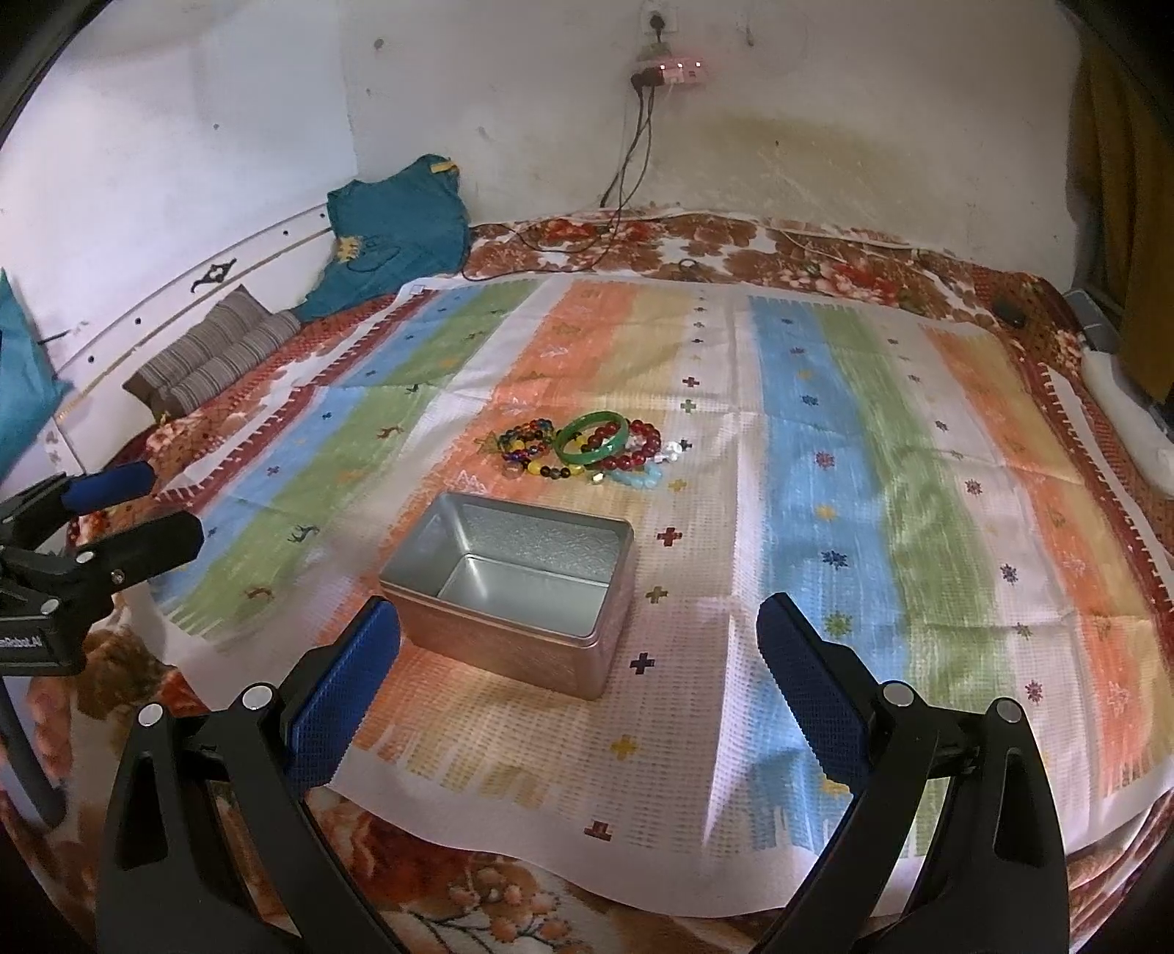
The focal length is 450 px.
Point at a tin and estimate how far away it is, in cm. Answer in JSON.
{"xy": [514, 579], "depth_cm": 32.7}
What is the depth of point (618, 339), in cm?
60.2
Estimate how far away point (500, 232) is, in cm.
102.4
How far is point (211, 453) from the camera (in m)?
0.49
